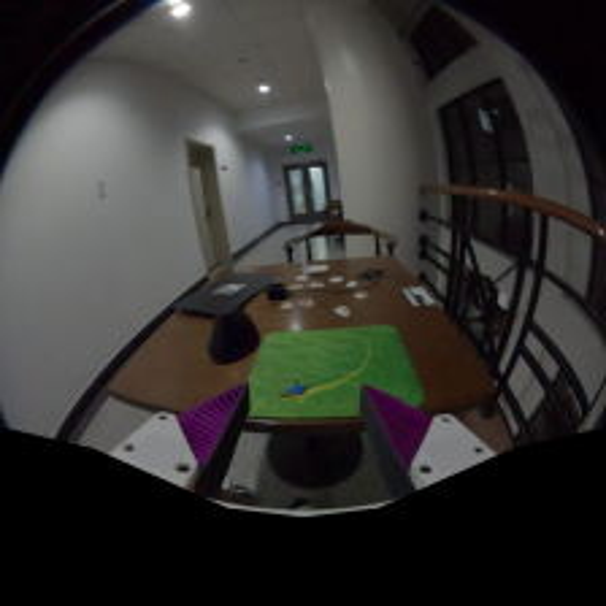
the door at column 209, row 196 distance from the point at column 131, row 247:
2.0 m
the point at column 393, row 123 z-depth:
1.2 m
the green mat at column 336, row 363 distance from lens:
0.4 m
